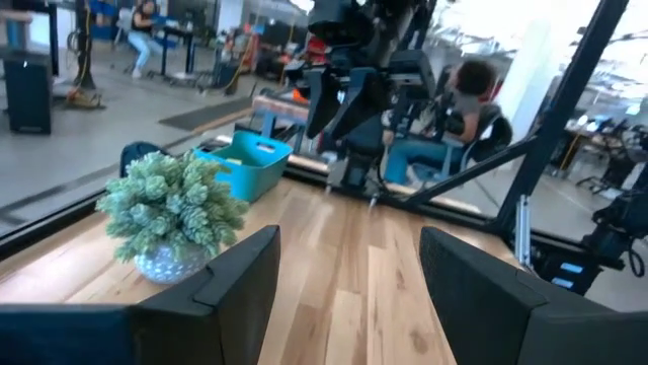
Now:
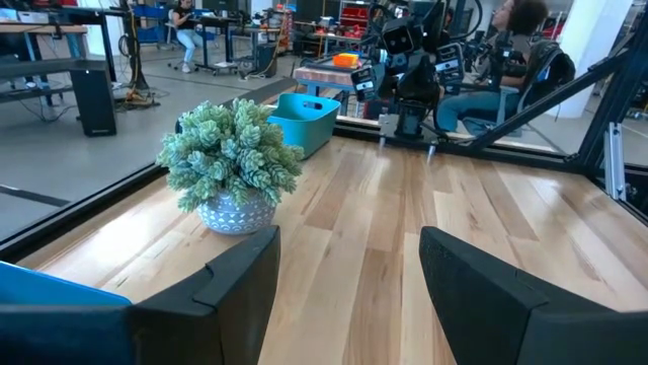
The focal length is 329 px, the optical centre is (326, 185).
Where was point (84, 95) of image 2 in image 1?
[17, 88]
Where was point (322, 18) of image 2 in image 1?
[288, 46]
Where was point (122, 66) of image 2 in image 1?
[67, 61]
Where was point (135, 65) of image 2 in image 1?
[83, 63]
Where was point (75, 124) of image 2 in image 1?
[1, 117]
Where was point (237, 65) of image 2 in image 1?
[196, 78]
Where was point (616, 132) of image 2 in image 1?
[525, 203]
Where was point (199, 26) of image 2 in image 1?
[161, 34]
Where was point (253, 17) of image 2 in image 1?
[219, 34]
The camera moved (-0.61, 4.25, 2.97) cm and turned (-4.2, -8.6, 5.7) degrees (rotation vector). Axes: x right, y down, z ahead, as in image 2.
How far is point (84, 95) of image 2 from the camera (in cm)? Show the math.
Match in image 1: (17, 88)
Lens distortion: small
Corrected for the turn = (17, 88) rotated by (4.2, 8.6, -5.7) degrees = (86, 100)
Disparity in y = 100 - 95 = 5 px, too small to triangulate
Depth by eye: about 289.0 cm
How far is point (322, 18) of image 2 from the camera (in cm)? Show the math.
Match in image 1: (288, 46)
Lens distortion: small
Corrected for the turn = (288, 46) rotated by (4.2, 8.6, -5.7) degrees = (322, 20)
Disparity in y = 20 - 18 = 2 px, too small to triangulate
Depth by eye: about 448.6 cm
